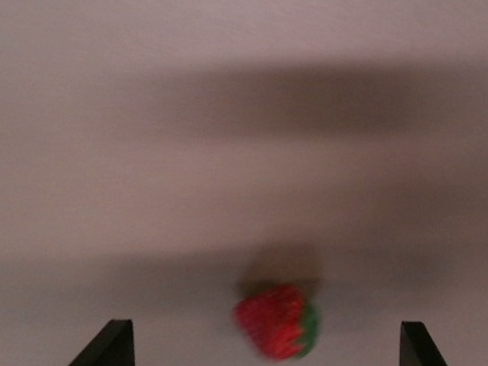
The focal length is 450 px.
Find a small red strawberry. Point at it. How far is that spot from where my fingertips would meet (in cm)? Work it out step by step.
Where the fingertips would meet: at (268, 330), depth ≈ 16.4 cm
Small red strawberry: at (278, 318), depth ≈ 19.3 cm
Forward = object depth − fingertip depth = 19.3 − 16.4 = 2.9 cm
Right of the fingertips ≈ 0.3 cm
Down from the fingertips ≈ 0.6 cm
Straight-line distance = √(forward² + right² + down²) = √(2.9² + 0.3² + 0.6²) = 3.0 cm
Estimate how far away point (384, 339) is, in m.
0.218
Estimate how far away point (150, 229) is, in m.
0.200
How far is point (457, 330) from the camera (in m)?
0.216
